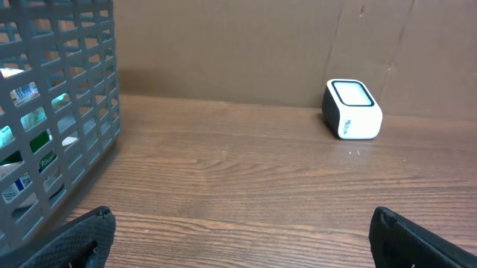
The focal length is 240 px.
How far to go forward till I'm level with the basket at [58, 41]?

17.1 cm

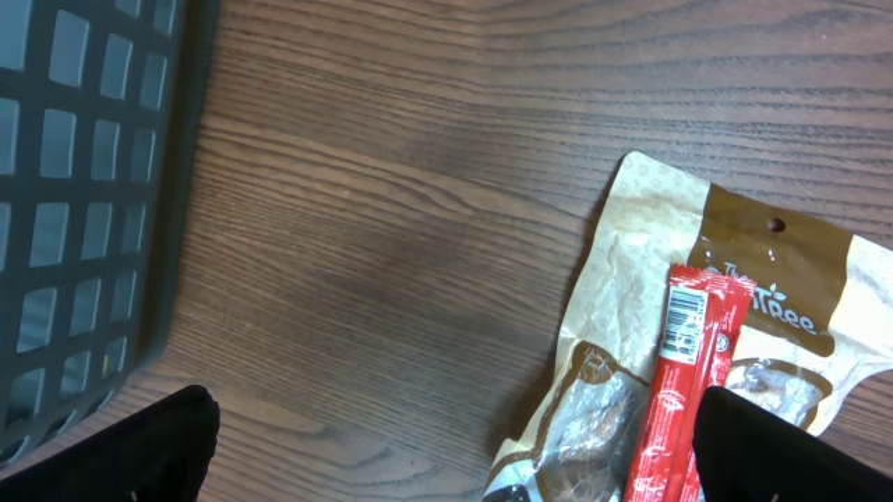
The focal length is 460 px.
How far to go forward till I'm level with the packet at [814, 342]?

9.5 cm

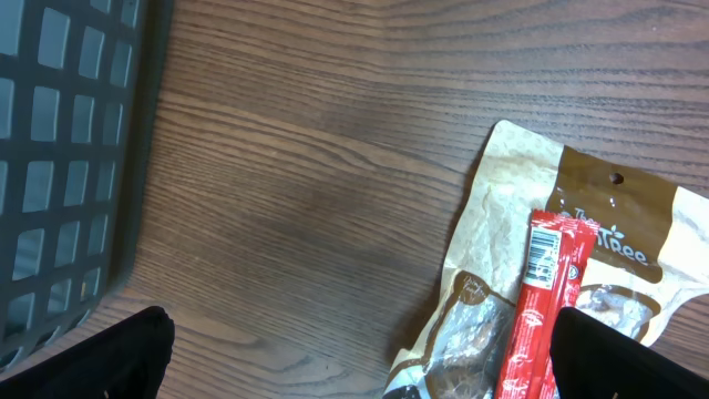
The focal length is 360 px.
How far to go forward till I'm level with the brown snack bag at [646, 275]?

9.5 cm

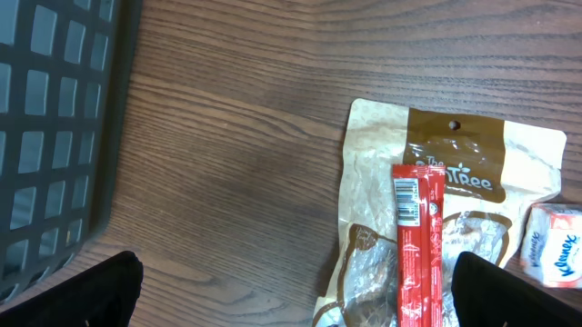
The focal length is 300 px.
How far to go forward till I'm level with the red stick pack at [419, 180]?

10.7 cm

